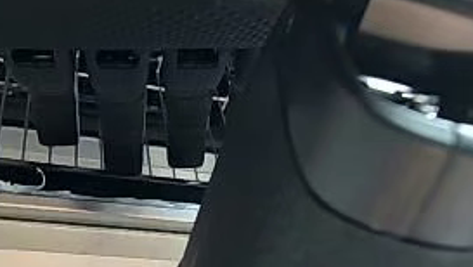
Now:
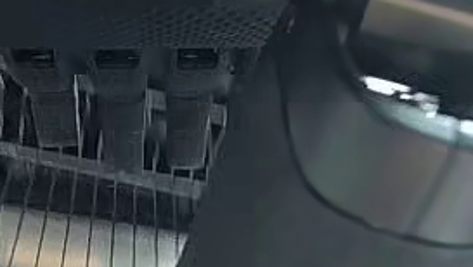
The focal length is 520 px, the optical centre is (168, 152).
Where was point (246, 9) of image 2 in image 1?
on the gripper
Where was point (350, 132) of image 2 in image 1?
on the gripper
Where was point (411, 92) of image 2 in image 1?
on the gripper
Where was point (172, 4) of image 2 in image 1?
on the gripper
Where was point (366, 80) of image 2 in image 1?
on the gripper
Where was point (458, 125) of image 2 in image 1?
on the gripper
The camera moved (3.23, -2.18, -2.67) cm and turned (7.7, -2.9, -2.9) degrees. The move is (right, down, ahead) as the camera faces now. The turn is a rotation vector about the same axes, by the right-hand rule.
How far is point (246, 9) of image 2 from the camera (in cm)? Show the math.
Match in image 1: it moves with the camera, so can't triangulate
Depth by eye ~ 7.6 cm
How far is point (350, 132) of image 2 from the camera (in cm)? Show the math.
Match in image 1: it moves with the camera, so can't triangulate
Depth by eye ~ 6.3 cm
